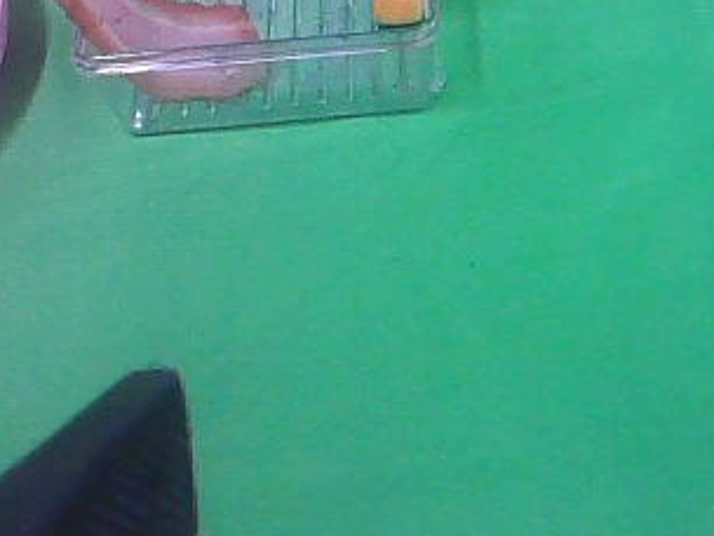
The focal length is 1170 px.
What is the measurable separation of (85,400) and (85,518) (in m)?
0.317

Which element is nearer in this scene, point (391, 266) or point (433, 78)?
point (391, 266)

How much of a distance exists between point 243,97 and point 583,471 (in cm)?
20.0

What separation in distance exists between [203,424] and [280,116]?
12.9cm

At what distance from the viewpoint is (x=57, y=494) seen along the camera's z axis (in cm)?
9.7

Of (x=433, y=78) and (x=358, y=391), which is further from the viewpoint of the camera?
(x=433, y=78)

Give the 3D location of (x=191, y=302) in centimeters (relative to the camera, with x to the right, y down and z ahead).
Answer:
(-5.7, 1.1, 42.2)

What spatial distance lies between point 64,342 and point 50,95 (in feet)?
0.380

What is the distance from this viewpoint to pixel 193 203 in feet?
1.463

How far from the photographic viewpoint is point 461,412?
0.386 metres

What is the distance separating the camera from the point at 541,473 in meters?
0.371

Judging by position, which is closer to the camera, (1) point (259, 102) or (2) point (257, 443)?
(2) point (257, 443)

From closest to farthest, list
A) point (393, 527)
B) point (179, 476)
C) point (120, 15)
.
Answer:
point (179, 476) < point (393, 527) < point (120, 15)

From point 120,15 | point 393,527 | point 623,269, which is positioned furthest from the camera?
point 120,15

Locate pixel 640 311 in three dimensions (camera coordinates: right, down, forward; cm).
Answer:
(9.6, 1.5, 39.6)

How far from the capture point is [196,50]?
443 millimetres

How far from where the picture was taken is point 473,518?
1.202 feet

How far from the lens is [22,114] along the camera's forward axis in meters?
0.481

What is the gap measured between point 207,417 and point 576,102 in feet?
0.593

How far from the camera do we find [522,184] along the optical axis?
0.431 m

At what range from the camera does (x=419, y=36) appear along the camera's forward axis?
0.438 metres

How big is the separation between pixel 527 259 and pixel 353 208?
68 millimetres

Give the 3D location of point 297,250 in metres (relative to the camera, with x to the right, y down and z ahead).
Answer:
(-0.021, -0.007, 0.429)
